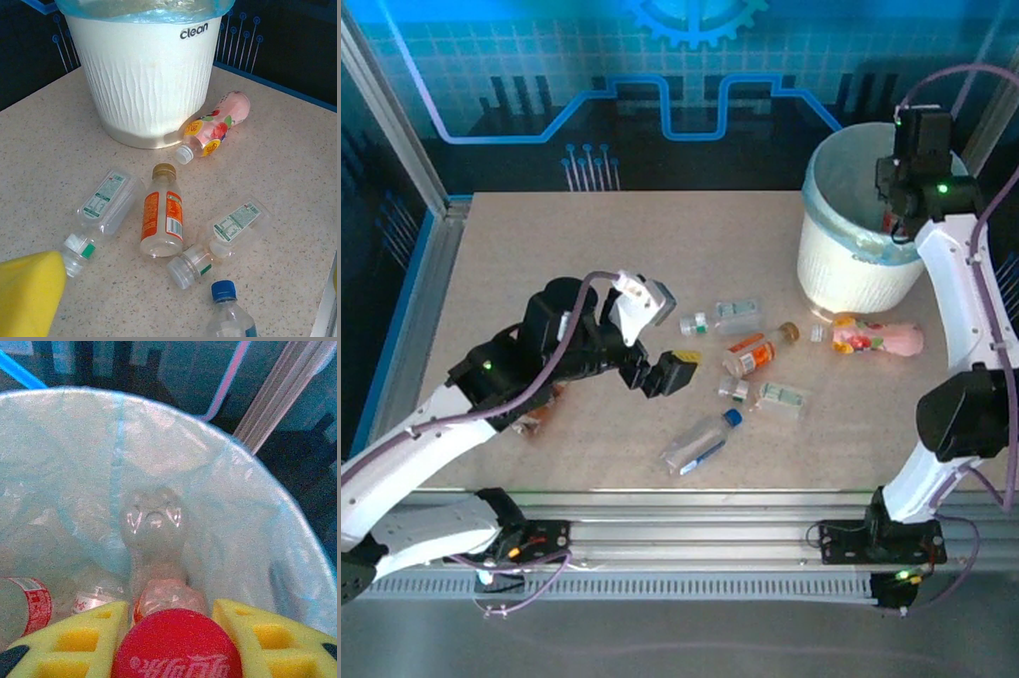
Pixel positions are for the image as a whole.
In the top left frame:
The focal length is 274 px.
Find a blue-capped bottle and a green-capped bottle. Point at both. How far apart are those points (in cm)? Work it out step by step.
Blue-capped bottle: pixel (228, 315), depth: about 32.9 cm
Green-capped bottle: pixel (103, 207), depth: about 38.1 cm
Gap across the image: about 21.0 cm
Depth gap = 38.1 - 32.9 = 5.2 cm
Total distance = sqrt(gap across the image^2 + depth gap^2) = sqrt(21.0^2 + 5.2^2) = 21.6 cm
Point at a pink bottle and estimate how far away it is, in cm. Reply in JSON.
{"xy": [217, 125], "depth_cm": 50.5}
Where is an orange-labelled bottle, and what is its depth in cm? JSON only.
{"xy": [160, 223], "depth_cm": 36.6}
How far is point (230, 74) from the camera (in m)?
0.73
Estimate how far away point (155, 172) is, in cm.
45.4
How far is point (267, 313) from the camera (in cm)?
36.4
